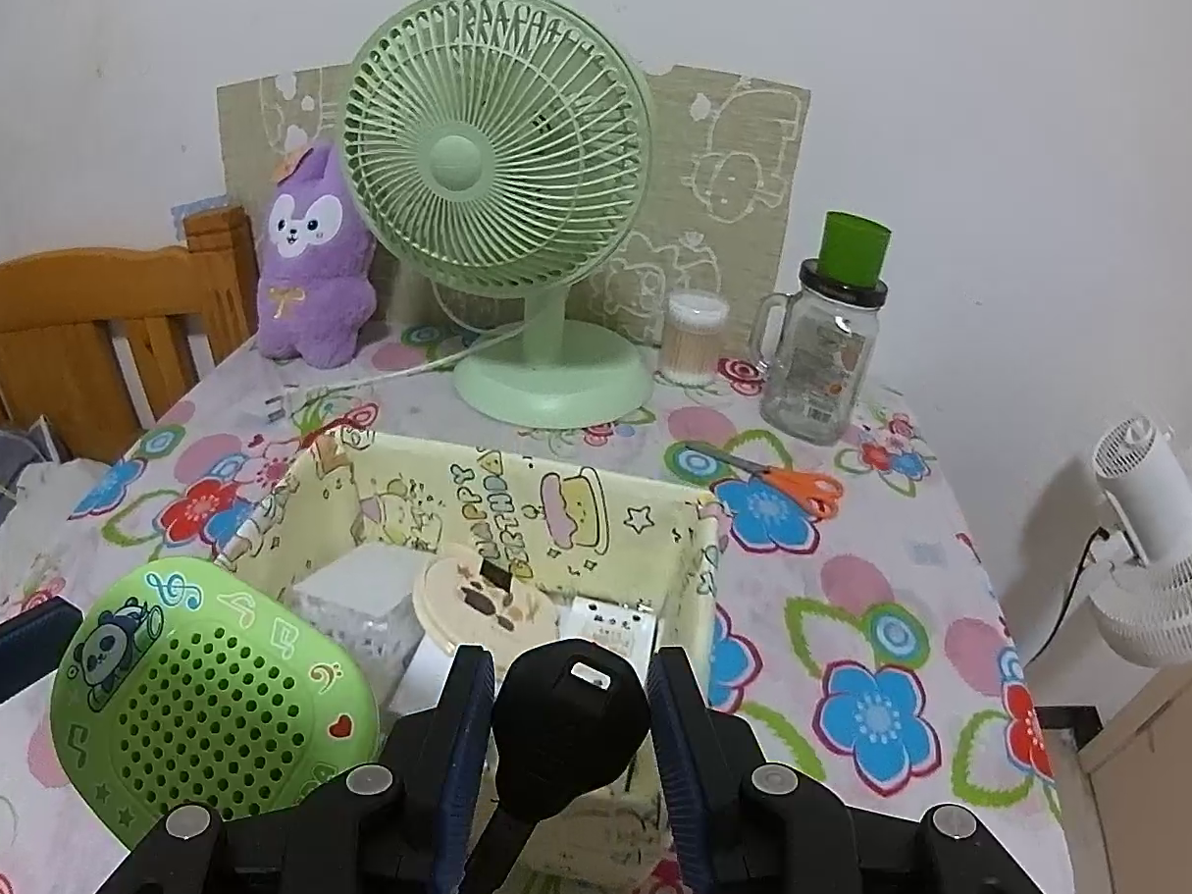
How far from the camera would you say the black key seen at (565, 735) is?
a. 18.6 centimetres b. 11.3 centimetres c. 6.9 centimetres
b.
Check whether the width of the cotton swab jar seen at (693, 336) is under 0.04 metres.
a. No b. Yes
a.
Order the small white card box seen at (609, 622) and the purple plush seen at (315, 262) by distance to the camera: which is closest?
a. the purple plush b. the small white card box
b.
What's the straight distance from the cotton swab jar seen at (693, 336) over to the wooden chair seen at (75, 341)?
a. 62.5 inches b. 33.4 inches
b.
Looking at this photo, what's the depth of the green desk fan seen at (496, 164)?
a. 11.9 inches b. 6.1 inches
a.
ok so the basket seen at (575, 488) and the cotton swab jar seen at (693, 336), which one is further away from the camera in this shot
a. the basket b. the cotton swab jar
b.
